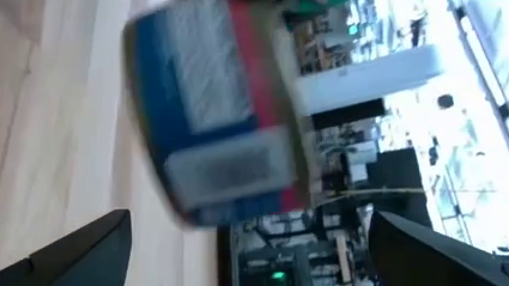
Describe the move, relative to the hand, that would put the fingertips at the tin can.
left: 0.3 inches, up: 1.1 inches and forward: 0.3 inches
